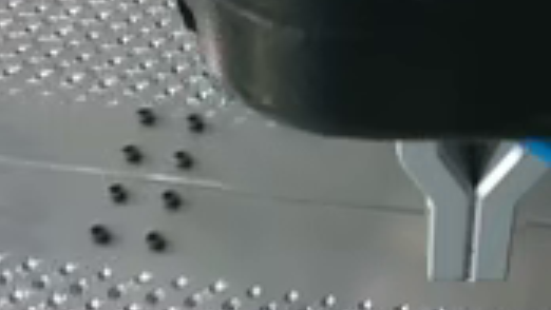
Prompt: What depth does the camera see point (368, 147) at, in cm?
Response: roughly 57.8 centimetres

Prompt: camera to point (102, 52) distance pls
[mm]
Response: roughly 641 millimetres

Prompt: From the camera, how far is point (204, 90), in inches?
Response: roughly 24.2 inches

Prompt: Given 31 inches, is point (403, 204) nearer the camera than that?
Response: yes

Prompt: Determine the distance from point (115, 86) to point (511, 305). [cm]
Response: roughly 28.1 centimetres

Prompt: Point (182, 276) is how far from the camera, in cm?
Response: roughly 52.3 centimetres

